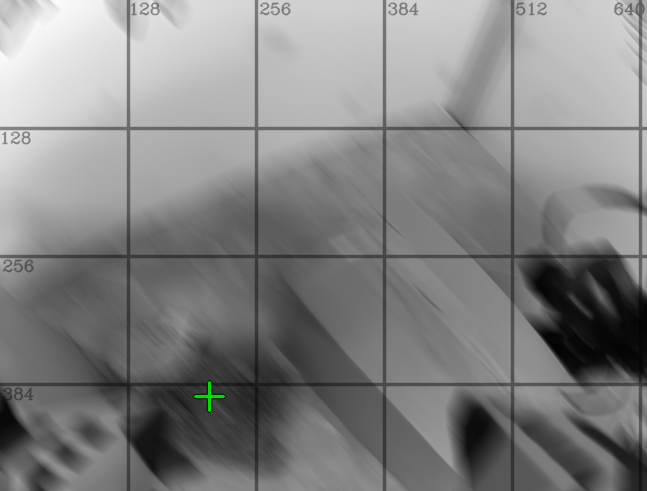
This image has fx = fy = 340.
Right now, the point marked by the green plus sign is 18.8 cm from the gripper tips.
